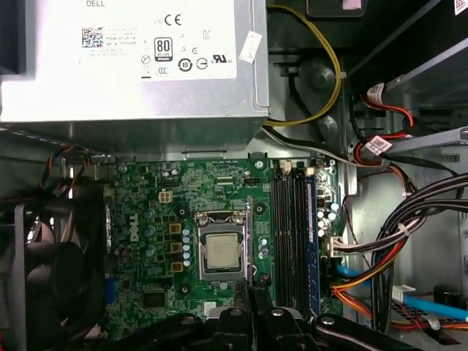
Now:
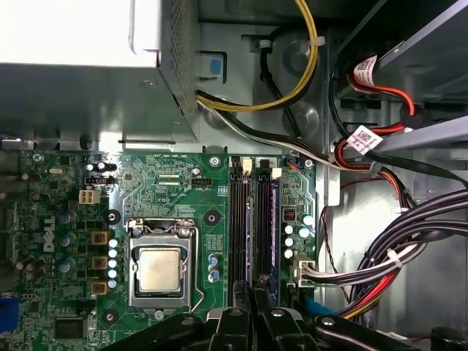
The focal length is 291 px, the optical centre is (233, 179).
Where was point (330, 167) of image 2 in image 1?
[348, 165]
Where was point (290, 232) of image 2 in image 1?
[321, 216]
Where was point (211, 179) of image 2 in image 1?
[259, 178]
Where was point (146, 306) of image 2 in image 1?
[213, 279]
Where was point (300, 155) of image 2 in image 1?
[325, 156]
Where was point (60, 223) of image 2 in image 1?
[142, 218]
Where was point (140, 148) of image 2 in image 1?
[199, 157]
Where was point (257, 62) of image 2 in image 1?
[287, 84]
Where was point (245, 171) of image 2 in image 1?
[285, 171]
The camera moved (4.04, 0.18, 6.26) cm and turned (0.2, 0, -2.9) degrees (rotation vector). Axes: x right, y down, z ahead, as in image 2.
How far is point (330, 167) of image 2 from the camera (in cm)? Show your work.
Match in image 1: (348, 165)
Lens distortion: small
Corrected for the turn = (348, 165) rotated by (-0.2, 0, 2.9) degrees = (349, 172)
Shift in x = 349 − 330 = 19 px
Pixels from centre = 349 − 233 = 116 px
Depth = (focal length × move right − pixels from centre × move ahead) / shift = (291 × 4.04 − 116 × 6.26) / 19 = (1175.64 − 726.16) / 19 = 449.48 / 19 = 23.7 cm
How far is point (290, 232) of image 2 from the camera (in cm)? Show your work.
Match in image 1: (321, 216)
Lens distortion: small
Corrected for the turn = (321, 216) rotated by (-0.2, 0, 2.9) degrees = (319, 221)
Shift in x = 319 − 290 = 29 px
Pixels from centre = 319 − 233 = 86 px
Depth = (focal length × move right − pixels from centre × move ahead) / shift = (291 × 4.04 − 86 × 6.26) / 29 = (1175.64 − 538.36) / 29 = 637.28 / 29 = 22.0 cm
